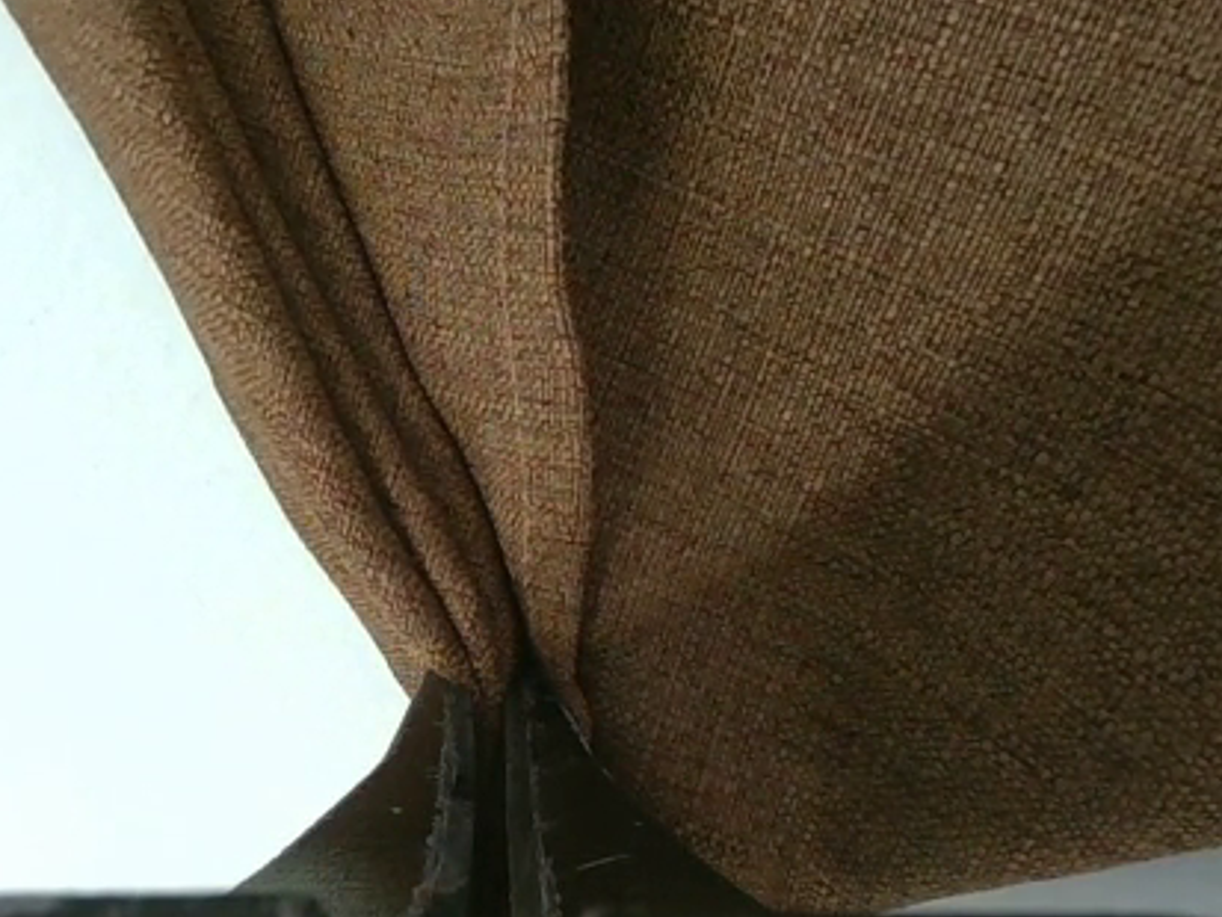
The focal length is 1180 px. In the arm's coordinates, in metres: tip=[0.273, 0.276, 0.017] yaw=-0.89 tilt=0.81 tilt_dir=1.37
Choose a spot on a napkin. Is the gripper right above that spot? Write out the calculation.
Napkin: at (880, 285)
Where the gripper would land: (525, 653)
Error right in the image ≈ 0.042 m
Error up in the image ≈ 0.049 m
Image right, in the arm's axes = (cos(yaw), sin(yaw)) = (cos(-0.89), sin(-0.89)) = (0.629, -0.777)
Image up, in the arm's axes = (-sin(yaw), cos(yaw)) = (0.777, 0.629)
Move = error right * image right + error up * image up = 0.042 * (0.629, -0.777) + 0.049 * (0.777, 0.629) = (0.064, -0.002) m
Target = tip + move = (0.273, 0.276) + (0.064, -0.002) = (0.337, 0.274) m
Length of the move = sqrt(0.064^2 + (-0.002)^2) = 0.064 m
Lined up (within 0.02 m)? 0.064 >= 0.02, so no
